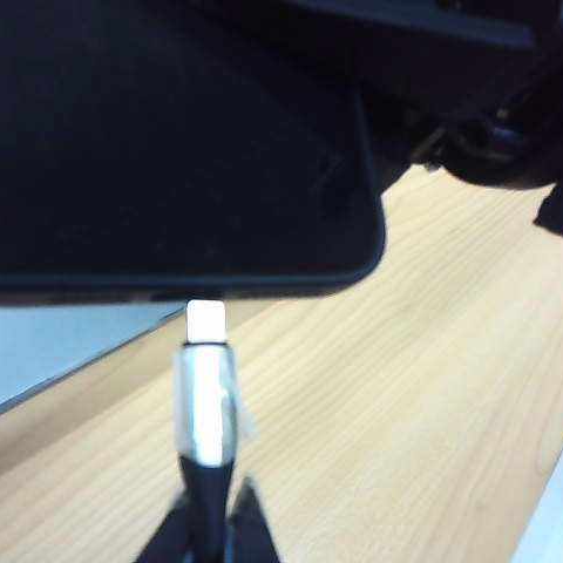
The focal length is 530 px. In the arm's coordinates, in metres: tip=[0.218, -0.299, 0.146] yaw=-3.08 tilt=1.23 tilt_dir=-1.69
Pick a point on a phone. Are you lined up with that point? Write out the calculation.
Phone: pixel (102, 149)
Spot straight below the gripper: (218, 496)
Error right in the picture ≈ -0.037 m
Error up in the picture ≈ 0.039 m
Picture right, in the arm's axes = (cos(yaw), sin(yaw)) = (cos(-3.08), sin(-3.08)) = (-0.998, -0.062)
Picture up, in the arm's axes = (-sin(yaw), cos(yaw)) = (0.062, -0.998)
Move = error right × picture right + error up × picture up = -0.037 × (-0.998, -0.062) + 0.039 × (0.062, -0.998) = (0.039, -0.037) m
New position = tip + move = (0.218, -0.299) + (0.039, -0.037) = (0.257, -0.336) m
Length of the move = √(0.039² + (-0.037)²) = 0.054 m
Lined up (within 0.02 m)? 0.054 ≥ 0.02, so no
